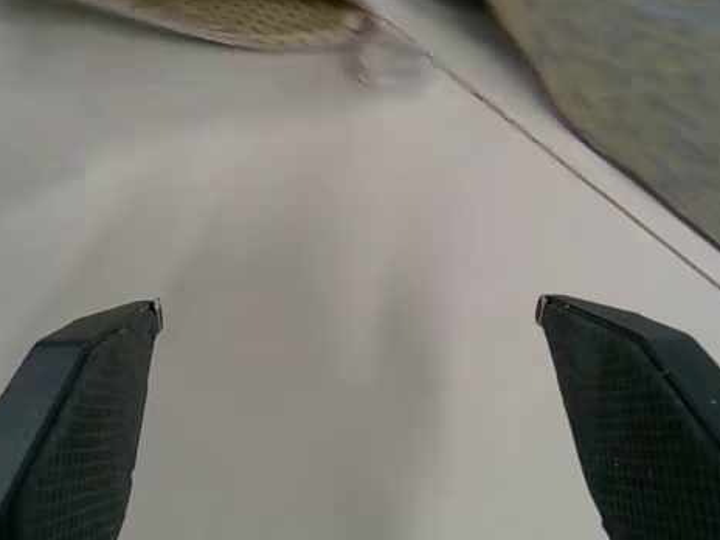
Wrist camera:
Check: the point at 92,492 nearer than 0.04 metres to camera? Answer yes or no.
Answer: no
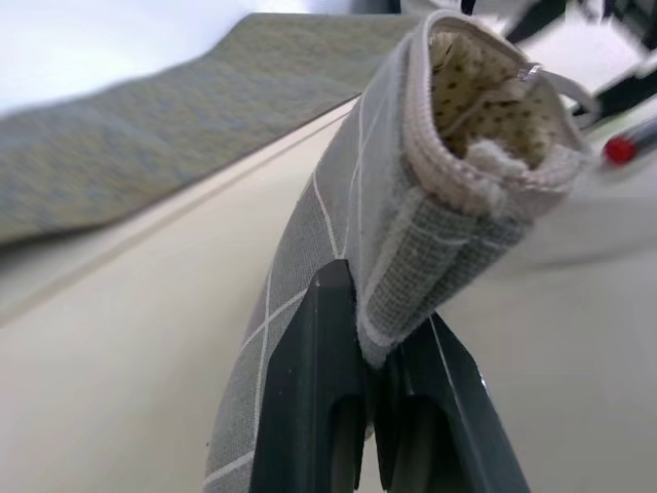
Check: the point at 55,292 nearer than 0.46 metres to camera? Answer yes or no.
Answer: yes
